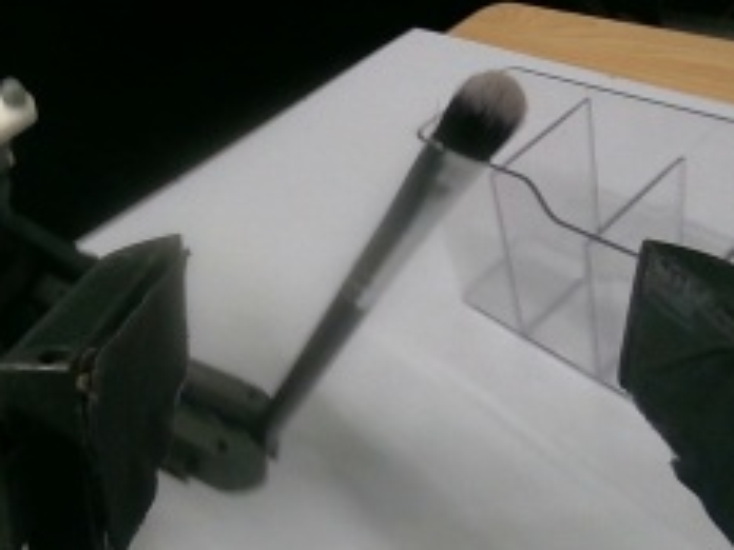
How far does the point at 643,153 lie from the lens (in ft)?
0.907

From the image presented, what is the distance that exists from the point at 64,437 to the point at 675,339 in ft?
0.244

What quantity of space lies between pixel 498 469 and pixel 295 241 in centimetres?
19.7

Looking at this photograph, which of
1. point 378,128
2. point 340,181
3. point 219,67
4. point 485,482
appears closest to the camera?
point 485,482

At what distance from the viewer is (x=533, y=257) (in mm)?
275

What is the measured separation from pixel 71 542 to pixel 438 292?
0.297m

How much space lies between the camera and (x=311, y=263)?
0.404 metres

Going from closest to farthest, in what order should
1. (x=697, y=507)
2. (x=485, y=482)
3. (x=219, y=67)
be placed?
(x=697, y=507), (x=485, y=482), (x=219, y=67)

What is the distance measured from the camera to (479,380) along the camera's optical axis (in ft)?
1.033

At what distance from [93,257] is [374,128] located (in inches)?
11.95

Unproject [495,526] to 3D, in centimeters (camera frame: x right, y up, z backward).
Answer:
(4.8, -9.5, -26.5)

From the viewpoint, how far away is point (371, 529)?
0.277m

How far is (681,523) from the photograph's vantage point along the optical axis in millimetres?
249

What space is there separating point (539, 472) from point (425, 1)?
132.0 cm

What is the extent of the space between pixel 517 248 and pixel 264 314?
0.160m

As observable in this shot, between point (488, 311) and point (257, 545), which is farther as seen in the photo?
point (488, 311)

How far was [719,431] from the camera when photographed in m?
0.083

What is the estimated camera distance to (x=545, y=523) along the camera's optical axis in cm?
26.1

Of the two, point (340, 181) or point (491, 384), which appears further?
point (340, 181)

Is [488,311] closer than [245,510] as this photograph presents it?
No

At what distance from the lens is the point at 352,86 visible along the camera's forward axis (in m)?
0.544

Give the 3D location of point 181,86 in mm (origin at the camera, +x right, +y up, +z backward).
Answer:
(-271, 276, -987)

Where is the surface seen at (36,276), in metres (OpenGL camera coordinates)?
(-0.104, 0.000, -0.212)
